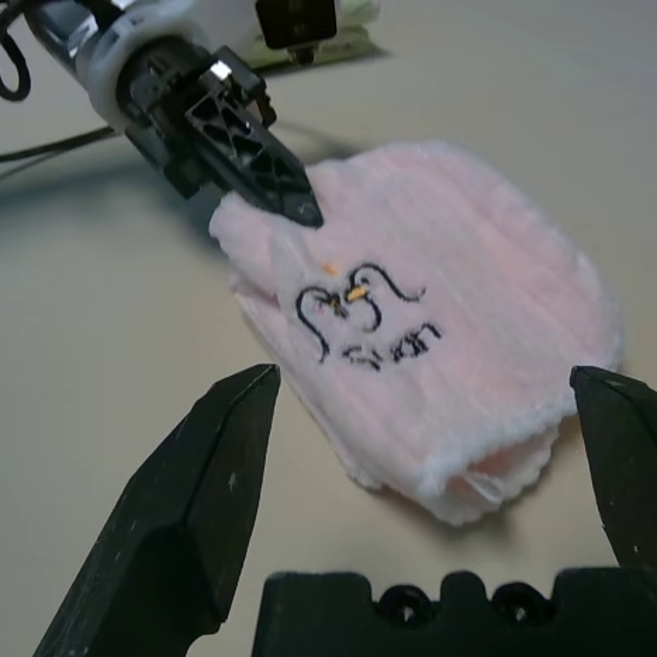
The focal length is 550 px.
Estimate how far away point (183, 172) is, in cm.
27.7
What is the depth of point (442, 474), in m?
0.178
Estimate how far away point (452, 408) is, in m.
0.197
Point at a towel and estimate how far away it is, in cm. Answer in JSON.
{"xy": [484, 283], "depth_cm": 23.8}
